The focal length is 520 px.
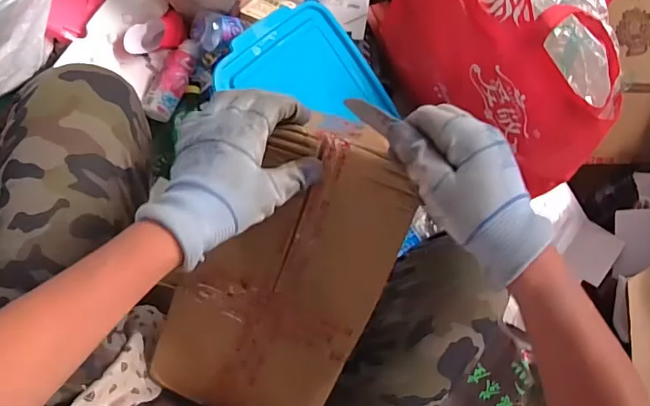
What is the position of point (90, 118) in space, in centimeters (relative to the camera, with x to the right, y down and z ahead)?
(-17.8, -6.4, 36.3)

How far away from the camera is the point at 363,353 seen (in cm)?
50.2

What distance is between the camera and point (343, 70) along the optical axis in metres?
0.83

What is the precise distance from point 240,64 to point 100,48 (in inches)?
10.25

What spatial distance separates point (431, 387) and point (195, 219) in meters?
0.28

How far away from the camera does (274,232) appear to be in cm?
43.5

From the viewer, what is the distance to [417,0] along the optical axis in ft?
2.94

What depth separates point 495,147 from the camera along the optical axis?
33.4 cm

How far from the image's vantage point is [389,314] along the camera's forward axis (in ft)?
1.68

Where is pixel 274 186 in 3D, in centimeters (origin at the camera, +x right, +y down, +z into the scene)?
(-3.7, -1.2, 37.4)

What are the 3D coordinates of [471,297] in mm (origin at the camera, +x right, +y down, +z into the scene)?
(144, 92, 479)

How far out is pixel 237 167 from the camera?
1.172ft

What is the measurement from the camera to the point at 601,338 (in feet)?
1.01

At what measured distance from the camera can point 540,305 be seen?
32.0 cm
